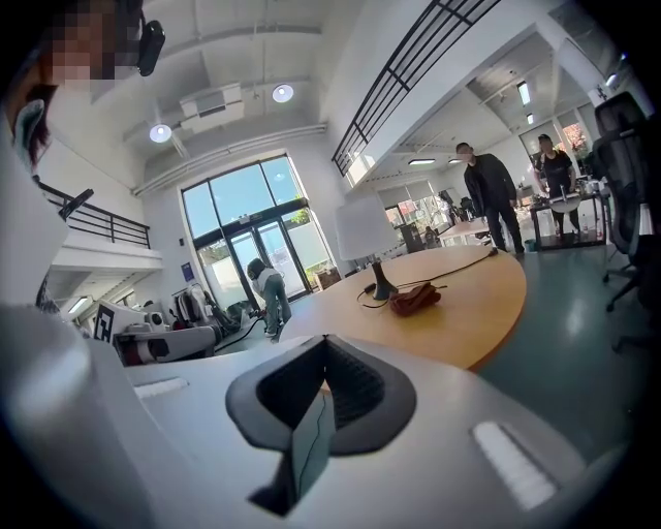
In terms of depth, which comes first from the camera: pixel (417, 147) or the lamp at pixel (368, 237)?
lamp at pixel (368, 237)
